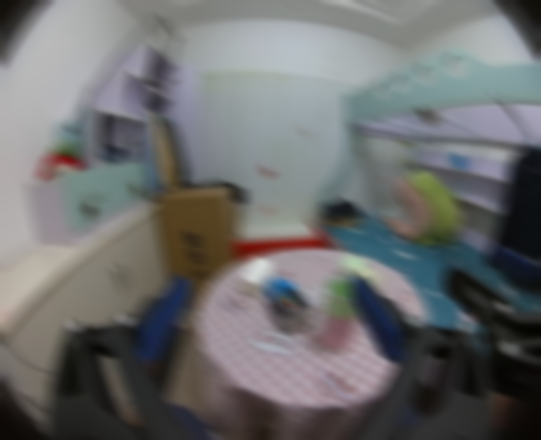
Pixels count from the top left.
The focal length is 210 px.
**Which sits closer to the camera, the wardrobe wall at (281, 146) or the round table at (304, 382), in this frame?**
the round table

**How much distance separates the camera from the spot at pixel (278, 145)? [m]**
1.76m

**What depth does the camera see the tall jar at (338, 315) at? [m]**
0.28m

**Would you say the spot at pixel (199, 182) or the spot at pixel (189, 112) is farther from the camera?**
the spot at pixel (199, 182)

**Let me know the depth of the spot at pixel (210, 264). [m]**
1.24m

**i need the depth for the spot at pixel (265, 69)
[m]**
1.55m

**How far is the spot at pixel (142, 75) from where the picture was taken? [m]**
0.95m

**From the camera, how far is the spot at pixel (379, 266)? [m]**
0.58m

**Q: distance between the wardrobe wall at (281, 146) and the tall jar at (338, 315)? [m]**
1.68m

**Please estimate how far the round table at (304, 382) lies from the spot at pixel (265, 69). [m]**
2.07m

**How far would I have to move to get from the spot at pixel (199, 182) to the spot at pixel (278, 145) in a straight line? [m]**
0.77m

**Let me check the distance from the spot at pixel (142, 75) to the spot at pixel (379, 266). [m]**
1.69m

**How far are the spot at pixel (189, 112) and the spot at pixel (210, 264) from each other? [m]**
1.27m

